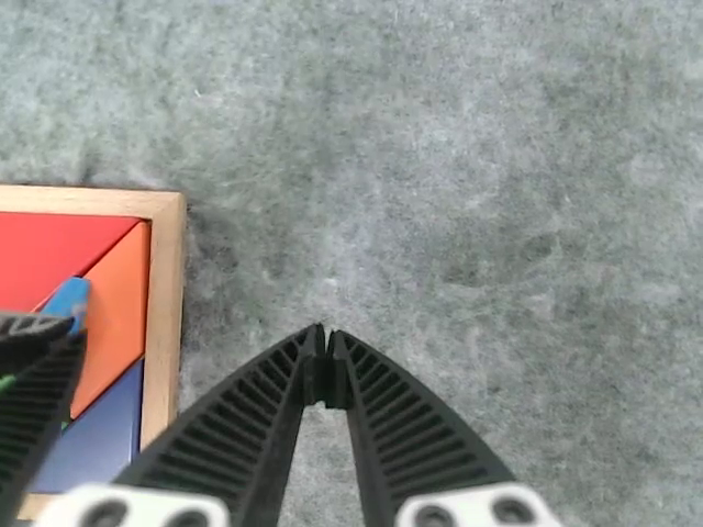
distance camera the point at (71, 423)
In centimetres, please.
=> Around 18.1cm
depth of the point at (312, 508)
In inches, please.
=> Around 7.5in
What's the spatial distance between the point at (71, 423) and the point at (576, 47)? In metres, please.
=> Around 0.243m
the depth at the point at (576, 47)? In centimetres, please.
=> Around 20.2cm
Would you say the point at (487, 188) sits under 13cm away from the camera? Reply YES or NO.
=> NO
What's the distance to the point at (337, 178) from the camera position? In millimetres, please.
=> Around 198mm
